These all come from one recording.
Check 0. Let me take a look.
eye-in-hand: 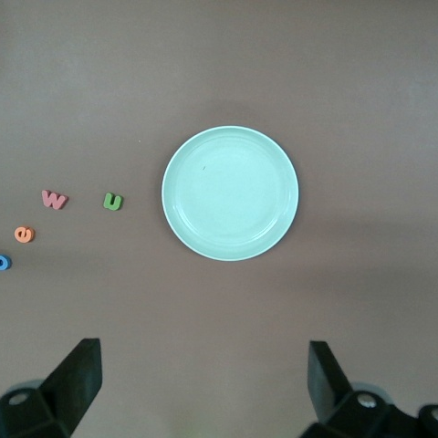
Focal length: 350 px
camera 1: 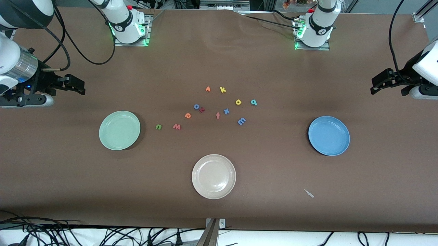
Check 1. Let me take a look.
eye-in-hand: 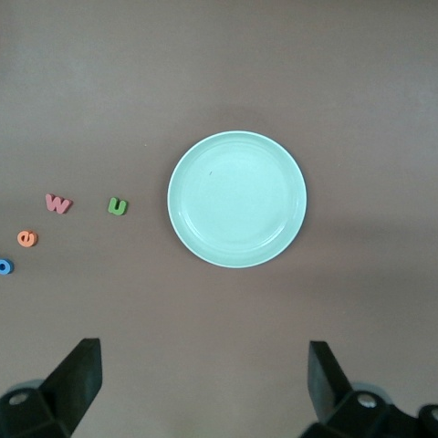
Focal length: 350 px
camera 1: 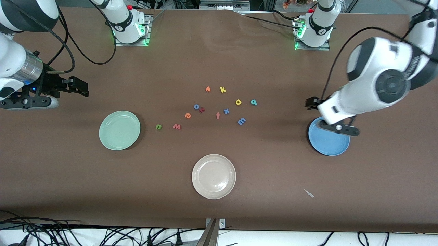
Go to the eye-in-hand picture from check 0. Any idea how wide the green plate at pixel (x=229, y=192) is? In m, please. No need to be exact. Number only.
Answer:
0.20
